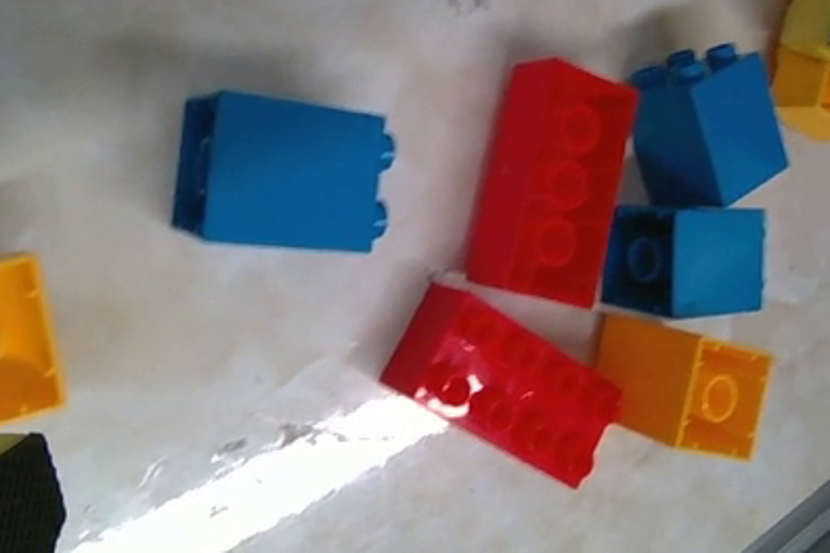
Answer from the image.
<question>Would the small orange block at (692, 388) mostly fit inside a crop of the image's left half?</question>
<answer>No</answer>
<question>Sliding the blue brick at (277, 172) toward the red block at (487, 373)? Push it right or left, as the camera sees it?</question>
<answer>Right</answer>
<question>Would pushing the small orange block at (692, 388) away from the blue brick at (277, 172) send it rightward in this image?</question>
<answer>Yes</answer>
